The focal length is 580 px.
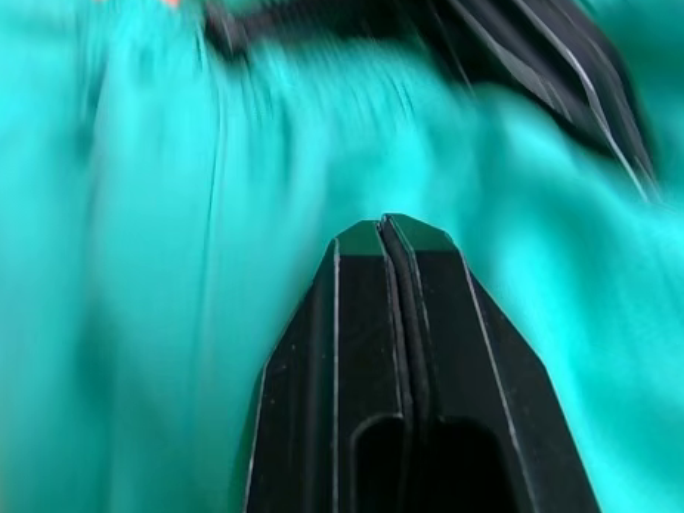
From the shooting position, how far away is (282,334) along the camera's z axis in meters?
0.07

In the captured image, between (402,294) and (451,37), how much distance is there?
0.09 m

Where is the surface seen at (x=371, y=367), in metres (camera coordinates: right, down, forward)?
(0.003, 0.012, 0.062)

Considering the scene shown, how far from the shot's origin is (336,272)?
71 millimetres

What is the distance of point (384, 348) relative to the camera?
6.3 cm

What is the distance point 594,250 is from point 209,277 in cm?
6.5

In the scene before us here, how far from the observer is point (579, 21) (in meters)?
0.12

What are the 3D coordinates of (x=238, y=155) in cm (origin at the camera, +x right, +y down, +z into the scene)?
(-2.1, -2.0, 11.4)

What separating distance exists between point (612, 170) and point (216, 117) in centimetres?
7.9

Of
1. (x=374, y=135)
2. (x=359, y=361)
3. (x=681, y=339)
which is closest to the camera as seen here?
(x=359, y=361)

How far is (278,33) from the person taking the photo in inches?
5.28

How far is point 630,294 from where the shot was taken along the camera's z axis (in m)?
0.09

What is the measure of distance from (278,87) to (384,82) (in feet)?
0.08

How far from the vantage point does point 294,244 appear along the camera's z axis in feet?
0.34

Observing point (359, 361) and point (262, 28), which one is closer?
point (359, 361)

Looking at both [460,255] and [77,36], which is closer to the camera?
[460,255]

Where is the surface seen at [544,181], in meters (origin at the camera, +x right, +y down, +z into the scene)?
(0.037, -0.014, 0.104)

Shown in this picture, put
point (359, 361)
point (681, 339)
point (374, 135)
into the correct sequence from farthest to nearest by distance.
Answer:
point (374, 135) > point (681, 339) > point (359, 361)

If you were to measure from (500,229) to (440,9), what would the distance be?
61mm

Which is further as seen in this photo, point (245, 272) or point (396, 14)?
point (396, 14)

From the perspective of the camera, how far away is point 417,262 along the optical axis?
2.89 inches

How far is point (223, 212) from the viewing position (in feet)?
0.35

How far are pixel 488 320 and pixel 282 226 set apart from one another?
4.9cm
